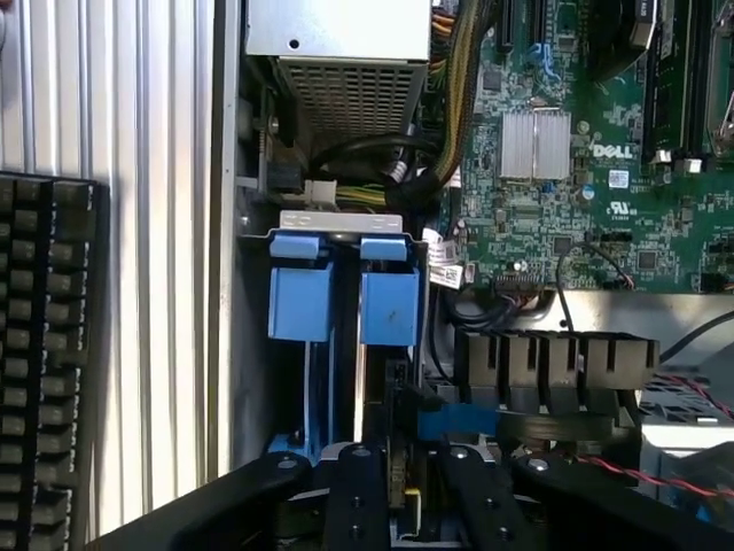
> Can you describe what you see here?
You are looking down into an open computer case with a green circuit board, bundled cables and blue plastic parts, next to a black keyboard on a ridged metallic surface, with your black gripper at the bottom.
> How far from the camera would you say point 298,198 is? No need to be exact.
approx. 0.21 m
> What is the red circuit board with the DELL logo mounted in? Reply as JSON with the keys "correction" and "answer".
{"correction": "The circuit board with the DELL logo is green, not red.", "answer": "an open metal computer case"}
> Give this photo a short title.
Inside an Open Computer Case
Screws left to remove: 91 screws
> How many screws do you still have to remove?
I still have 91 screws to remove.
